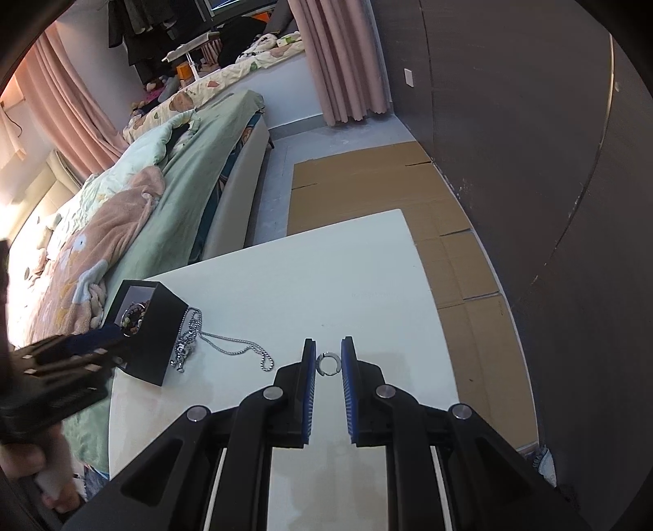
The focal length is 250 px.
Given the point at <394, 193> and the point at <306, 122>, return the one farther from the camera.
The point at <306, 122>
Say the depth of the point at <463, 324>. I need it in mm.
615 mm
Which object has the greater depth, the point at <134, 167> or the point at <353, 387>?
The point at <134, 167>
